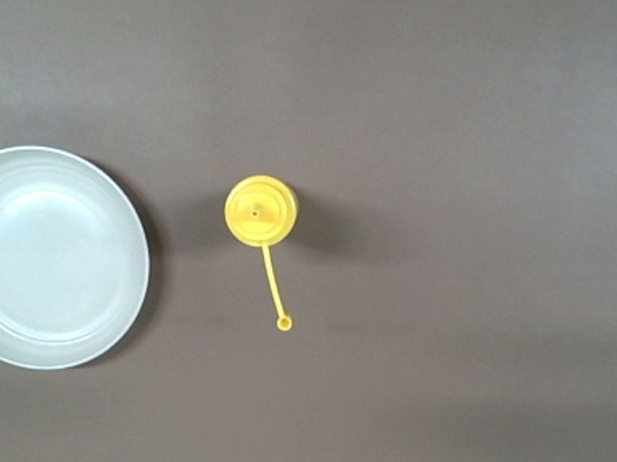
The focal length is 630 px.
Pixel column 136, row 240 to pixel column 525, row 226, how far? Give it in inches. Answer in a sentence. Measured point to point, pixel column 136, row 240 and pixel column 525, row 226 are 13.6 inches apart.
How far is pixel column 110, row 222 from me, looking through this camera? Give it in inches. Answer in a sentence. Pixel column 110, row 222 appears at a camera distance of 21.9 inches.
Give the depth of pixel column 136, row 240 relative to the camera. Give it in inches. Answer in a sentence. The depth of pixel column 136, row 240 is 21.7 inches.
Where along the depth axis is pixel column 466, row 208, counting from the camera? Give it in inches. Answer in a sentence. The distance between the camera and pixel column 466, row 208 comes out to 21.9 inches.
